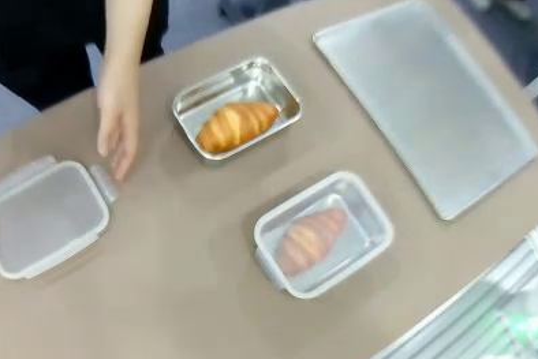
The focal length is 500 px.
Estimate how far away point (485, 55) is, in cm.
89.1
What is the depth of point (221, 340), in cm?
69.4
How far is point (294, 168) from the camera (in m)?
0.772
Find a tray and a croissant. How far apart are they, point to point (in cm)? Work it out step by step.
Tray: at (251, 81), depth ≈ 79.1 cm
Croissant: at (236, 123), depth ≈ 72.7 cm
Difference in the image plane ≈ 9.4 cm
Depth difference = 79.1 − 72.7 = 6.4 cm
Straight-line distance = √(difference in the image plane² + depth difference²) = √(9.4² + 6.4²) = 11.4 cm
